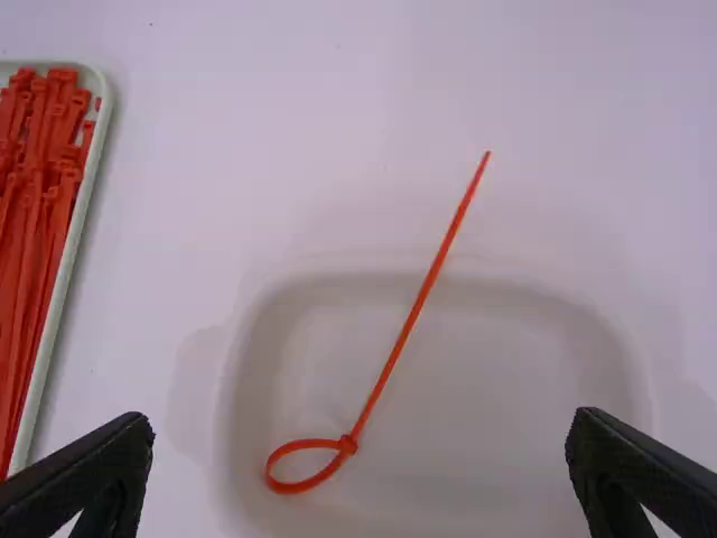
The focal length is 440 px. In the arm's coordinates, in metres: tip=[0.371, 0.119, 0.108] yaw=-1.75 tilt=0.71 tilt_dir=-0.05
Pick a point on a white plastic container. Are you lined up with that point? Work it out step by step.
White plastic container: pixel (225, 371)
Spot straight below the gripper: (393, 407)
Offset right in the image: about -0.076 m
Offset up in the image: about 0.018 m
Image right, in the arm's axes = (cos(yaw), sin(yaw)) = (cos(-1.75), sin(-1.75)) = (-0.178, -0.984)
Image up, in the arm's axes = (-sin(yaw), cos(yaw)) = (0.984, -0.178)
Move = offset right * image right + offset up * image up = -0.076 * (-0.178, -0.984) + 0.018 * (0.984, -0.178) = (0.031, 0.072) m
Goal = tip + move = (0.371, 0.119) + (0.031, 0.072) = (0.402, 0.191) m
Length of the move = sqrt(0.031^2 + 0.072^2) = 0.078 m
Lined up (within 0.02 m)? 0.078 >= 0.02, so no
